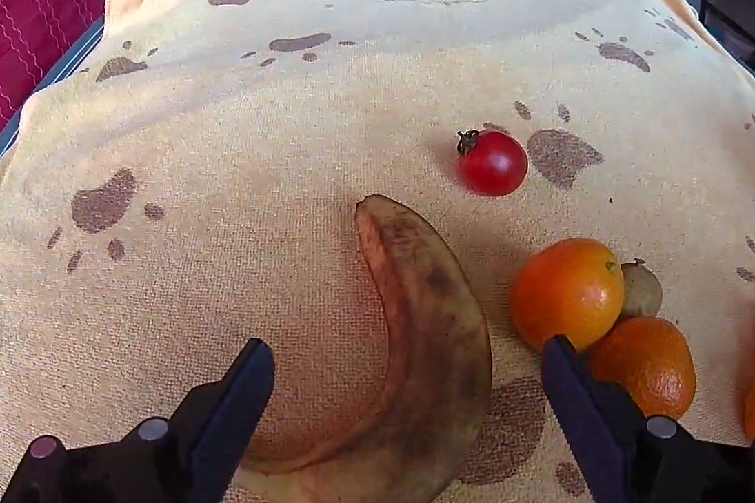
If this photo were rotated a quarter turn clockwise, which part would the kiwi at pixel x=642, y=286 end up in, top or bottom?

bottom

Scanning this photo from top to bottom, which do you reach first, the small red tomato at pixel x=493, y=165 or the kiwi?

the small red tomato

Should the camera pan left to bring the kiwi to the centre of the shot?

no

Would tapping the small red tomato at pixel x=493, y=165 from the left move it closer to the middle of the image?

no

